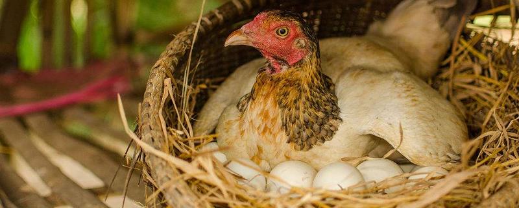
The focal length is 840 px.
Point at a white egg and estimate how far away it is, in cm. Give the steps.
Position in the image: (337, 177)
Edges: (313, 179), (361, 174)
Apparent span = √((361 - 313)² + (179 - 174)²) = 48 px
Physical span ≈ 4.5 cm
Depth = focal length · physical span / apparent span = 840 · 4.5 / 48 = 78.8 cm
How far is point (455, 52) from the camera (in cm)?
102.9
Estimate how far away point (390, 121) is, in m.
0.822
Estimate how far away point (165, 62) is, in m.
0.848
